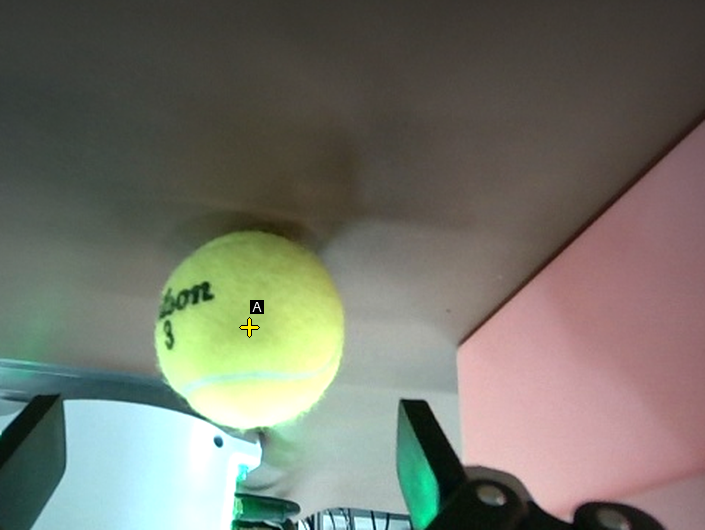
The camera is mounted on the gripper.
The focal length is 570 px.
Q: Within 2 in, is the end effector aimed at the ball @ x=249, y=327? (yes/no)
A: yes
